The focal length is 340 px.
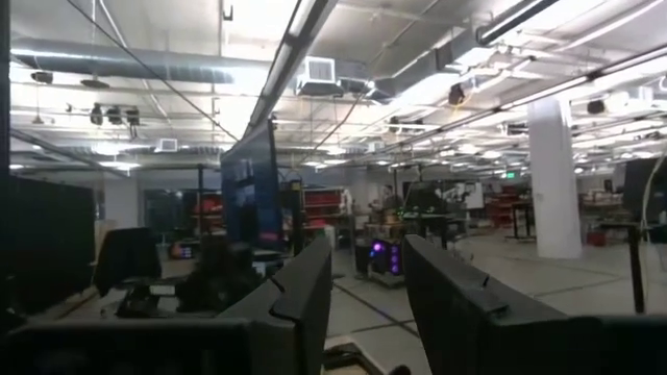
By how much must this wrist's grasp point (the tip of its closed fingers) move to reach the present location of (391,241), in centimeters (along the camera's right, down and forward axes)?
(86.1, 78.4, 509.8)

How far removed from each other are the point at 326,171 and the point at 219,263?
5.33m

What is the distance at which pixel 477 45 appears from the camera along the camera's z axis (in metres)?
3.76

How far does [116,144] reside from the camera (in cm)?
563.3

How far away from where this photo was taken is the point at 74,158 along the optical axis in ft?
18.28

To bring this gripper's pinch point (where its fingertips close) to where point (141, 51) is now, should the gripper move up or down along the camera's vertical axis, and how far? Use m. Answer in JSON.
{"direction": "up", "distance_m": 1.514}

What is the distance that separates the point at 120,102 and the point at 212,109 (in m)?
1.35

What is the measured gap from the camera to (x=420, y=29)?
3.89 metres

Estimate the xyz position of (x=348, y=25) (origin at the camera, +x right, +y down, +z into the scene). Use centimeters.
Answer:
(15.6, -182.6, 376.3)

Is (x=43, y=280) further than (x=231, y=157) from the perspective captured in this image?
Yes

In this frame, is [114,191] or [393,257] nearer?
[393,257]

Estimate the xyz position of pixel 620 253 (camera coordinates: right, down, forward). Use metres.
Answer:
(4.661, 1.055, 5.456)

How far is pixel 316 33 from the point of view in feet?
10.89

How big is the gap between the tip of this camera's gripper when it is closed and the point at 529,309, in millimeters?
55

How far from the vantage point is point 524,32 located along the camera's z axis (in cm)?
396.8

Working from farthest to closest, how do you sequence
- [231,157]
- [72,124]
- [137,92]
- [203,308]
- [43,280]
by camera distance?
[72,124]
[137,92]
[43,280]
[231,157]
[203,308]

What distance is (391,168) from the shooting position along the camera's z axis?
242.69 inches

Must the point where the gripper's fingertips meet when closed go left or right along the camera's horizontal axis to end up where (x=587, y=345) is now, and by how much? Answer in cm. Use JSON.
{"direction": "right", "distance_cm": 1.8}

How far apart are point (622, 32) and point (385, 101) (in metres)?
2.98

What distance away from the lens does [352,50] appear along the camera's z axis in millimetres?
4244

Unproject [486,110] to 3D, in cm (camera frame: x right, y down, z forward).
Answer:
(266.6, -137.3, 592.6)

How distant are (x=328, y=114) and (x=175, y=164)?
9.084 ft

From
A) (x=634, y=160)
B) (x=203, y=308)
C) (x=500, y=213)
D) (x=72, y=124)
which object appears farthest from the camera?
(x=500, y=213)

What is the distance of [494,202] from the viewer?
20.599 ft

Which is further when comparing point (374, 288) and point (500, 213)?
point (500, 213)

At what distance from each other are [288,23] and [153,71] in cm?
162.4

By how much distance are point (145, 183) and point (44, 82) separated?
1.97m
